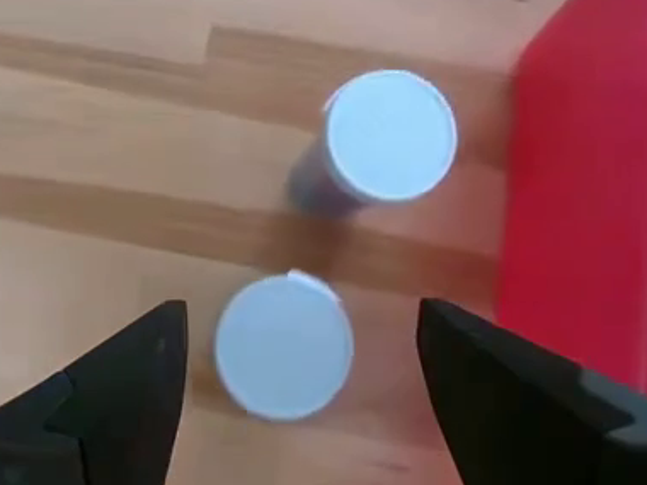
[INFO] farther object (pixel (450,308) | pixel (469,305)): pixel (469,305)
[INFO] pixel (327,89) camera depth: 7 in
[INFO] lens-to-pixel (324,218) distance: 7 in
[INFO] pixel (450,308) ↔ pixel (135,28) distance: 5 in
